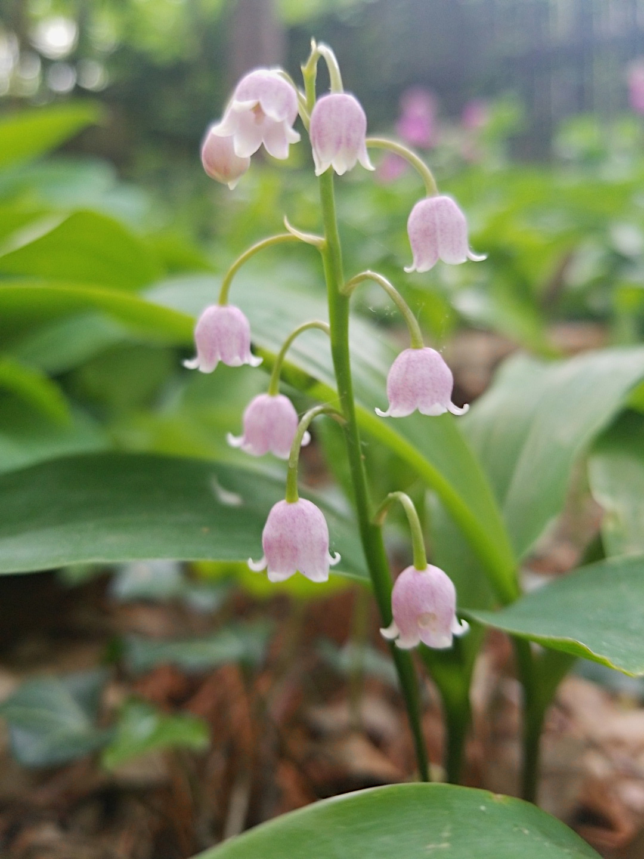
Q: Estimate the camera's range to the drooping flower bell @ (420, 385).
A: 100 millimeters
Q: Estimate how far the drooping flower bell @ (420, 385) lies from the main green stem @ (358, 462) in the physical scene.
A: 12 millimeters
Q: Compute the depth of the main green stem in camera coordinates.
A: 108 millimeters
